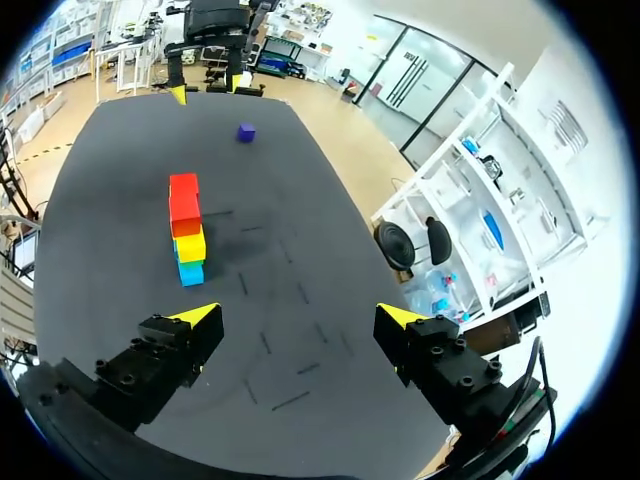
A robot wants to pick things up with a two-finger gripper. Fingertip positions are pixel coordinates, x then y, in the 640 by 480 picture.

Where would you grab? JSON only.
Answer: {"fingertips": [[233, 131], [257, 139]]}

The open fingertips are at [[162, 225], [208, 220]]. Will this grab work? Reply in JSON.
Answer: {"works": true}

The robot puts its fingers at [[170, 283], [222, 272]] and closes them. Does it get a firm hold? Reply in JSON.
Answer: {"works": false, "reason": "misses"}

